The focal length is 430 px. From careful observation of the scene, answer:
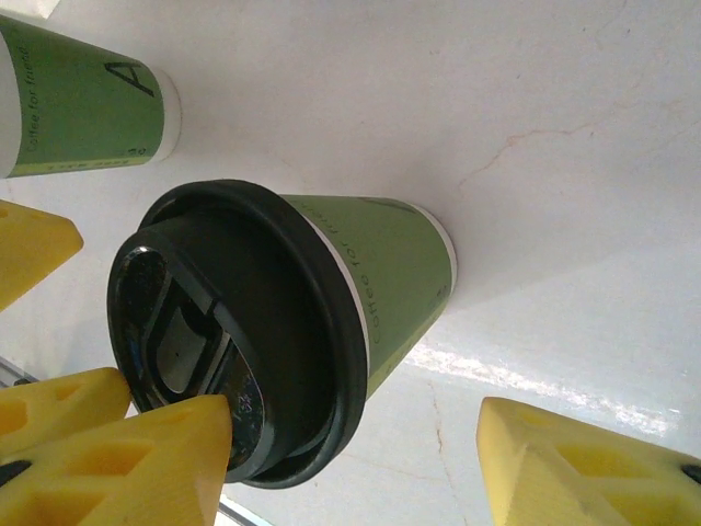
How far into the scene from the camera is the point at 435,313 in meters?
0.176

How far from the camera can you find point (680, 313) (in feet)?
0.497

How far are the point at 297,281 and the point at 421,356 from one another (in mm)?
131

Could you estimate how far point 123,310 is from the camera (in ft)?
0.393

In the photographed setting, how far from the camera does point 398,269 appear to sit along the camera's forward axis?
0.134 meters

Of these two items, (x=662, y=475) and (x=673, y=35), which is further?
(x=673, y=35)

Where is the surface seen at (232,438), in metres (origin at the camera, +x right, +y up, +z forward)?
(-0.028, -0.042, 0.103)

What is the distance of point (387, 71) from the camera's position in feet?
0.641

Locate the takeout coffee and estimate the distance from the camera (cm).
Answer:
[383, 274], 12.4 cm

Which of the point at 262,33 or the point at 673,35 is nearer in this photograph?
the point at 673,35

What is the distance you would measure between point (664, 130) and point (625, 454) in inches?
4.92

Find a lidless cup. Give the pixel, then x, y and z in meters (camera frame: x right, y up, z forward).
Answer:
[77,104], at (-0.135, 0.079, 0.212)

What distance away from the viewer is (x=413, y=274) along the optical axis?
0.143 metres

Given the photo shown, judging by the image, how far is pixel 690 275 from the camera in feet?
0.486

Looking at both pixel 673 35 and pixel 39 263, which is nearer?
pixel 673 35

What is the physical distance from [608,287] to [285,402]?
13.5 centimetres

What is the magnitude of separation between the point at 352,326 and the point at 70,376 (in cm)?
8.0

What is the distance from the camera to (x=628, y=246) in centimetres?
15.7

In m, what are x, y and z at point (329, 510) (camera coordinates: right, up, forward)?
(-0.012, -0.155, 0.268)
